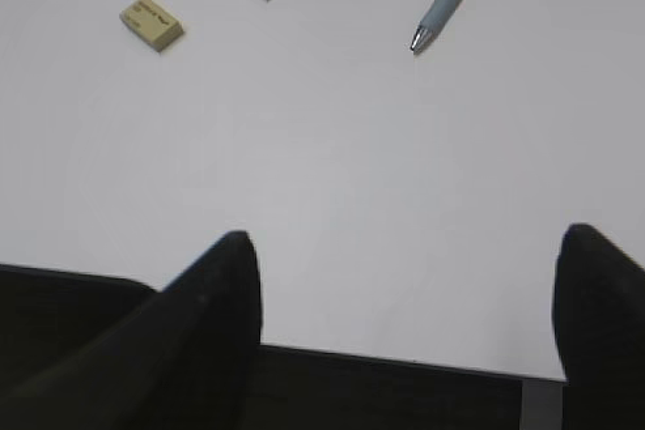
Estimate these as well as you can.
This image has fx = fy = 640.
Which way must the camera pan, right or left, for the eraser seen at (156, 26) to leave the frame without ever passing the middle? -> right
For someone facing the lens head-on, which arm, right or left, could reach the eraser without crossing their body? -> right
